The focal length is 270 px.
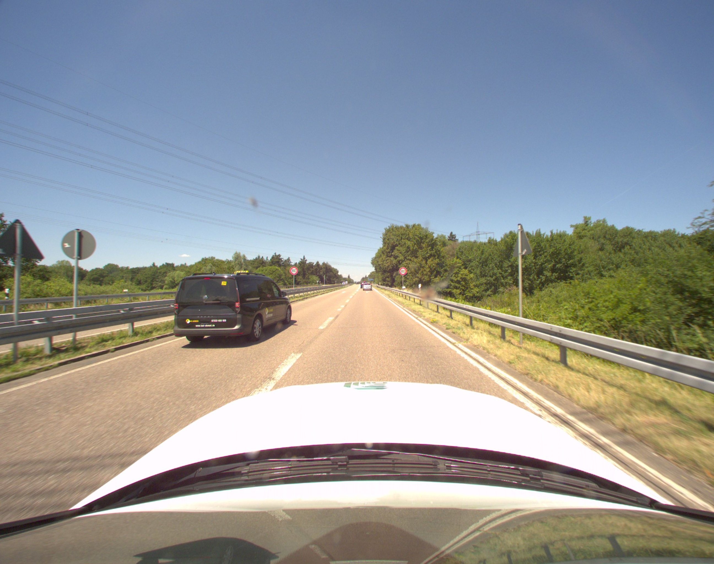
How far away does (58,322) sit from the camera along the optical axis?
18.5 feet

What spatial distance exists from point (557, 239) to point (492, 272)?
13.2 metres

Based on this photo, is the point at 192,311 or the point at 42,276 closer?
the point at 192,311

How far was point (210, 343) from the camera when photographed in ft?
16.4

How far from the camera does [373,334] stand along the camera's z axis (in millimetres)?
7796

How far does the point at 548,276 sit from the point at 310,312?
55113mm

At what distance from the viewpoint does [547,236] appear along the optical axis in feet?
187

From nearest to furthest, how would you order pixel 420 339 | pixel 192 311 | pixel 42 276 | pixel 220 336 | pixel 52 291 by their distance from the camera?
pixel 192 311
pixel 220 336
pixel 420 339
pixel 52 291
pixel 42 276

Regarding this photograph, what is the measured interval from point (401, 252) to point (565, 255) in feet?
114

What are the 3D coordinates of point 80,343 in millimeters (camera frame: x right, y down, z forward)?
(-6956, 1528, 6587)

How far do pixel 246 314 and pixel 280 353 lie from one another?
4.62ft

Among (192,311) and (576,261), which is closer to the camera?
(192,311)

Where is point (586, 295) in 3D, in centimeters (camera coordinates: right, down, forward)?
(590, 39, 703)

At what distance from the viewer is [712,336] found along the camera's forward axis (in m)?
4.64

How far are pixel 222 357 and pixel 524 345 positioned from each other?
21.0ft

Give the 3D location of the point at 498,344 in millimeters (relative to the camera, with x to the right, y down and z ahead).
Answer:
(3076, 1419, 6024)

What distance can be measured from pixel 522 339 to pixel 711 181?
18.1 ft

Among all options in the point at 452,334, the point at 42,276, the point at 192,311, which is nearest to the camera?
the point at 192,311

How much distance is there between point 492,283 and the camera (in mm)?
55111

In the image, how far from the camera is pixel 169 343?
469 centimetres

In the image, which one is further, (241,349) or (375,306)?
(375,306)

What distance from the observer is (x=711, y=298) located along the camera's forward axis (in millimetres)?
4980

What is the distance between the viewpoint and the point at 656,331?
4.84 meters
